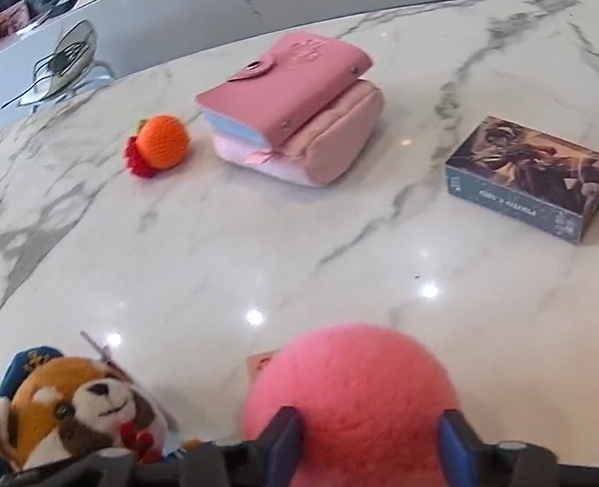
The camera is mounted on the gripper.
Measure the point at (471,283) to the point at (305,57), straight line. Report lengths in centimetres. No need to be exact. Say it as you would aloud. Nineteen centimetres
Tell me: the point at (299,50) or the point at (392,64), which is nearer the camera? The point at (299,50)
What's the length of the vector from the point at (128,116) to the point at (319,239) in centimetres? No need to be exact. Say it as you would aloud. Thirty-one centimetres
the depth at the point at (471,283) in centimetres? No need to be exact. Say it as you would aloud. Twenty-six centimetres
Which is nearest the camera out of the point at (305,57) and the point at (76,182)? The point at (305,57)
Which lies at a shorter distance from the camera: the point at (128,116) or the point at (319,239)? The point at (319,239)
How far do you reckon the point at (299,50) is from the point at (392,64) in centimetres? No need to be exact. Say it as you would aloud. Eleven centimetres
